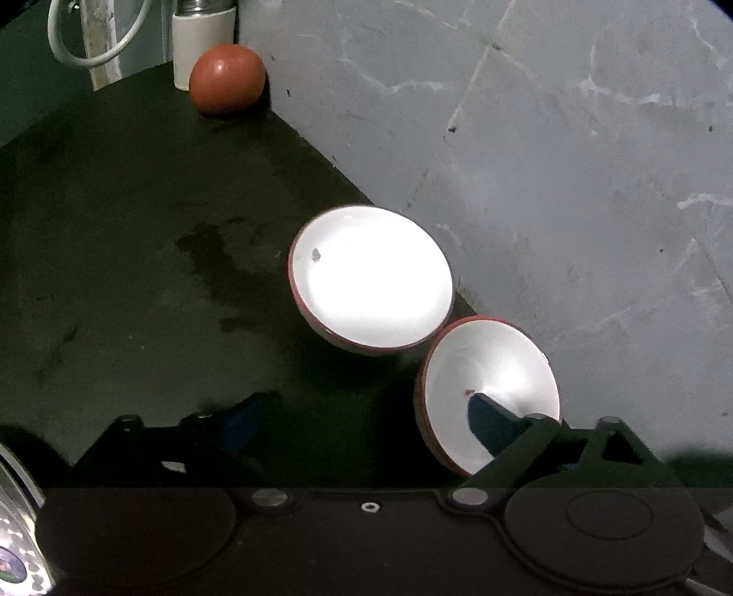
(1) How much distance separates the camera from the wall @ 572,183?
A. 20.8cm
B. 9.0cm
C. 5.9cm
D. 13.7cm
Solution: D.
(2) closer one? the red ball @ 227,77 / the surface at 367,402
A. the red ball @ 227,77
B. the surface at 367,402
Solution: B.
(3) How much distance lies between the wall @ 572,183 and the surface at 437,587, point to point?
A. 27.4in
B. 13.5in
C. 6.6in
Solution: C.
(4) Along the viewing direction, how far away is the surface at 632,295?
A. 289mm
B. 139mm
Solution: B.
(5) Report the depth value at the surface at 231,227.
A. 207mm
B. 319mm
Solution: A.
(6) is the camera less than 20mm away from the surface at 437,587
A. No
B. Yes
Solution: A.
